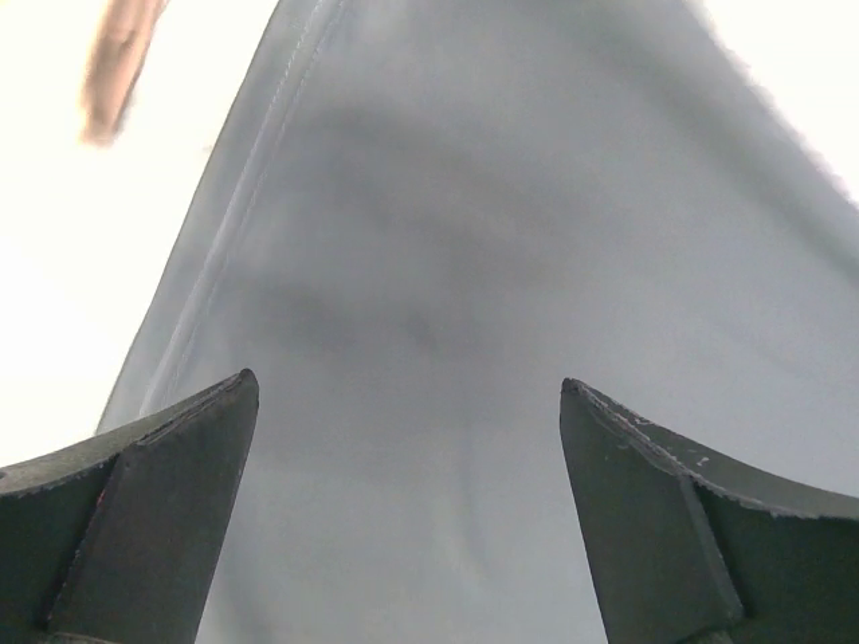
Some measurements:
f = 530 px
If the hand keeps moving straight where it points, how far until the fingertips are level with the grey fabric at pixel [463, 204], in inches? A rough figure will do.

4 in

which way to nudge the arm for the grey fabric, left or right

right

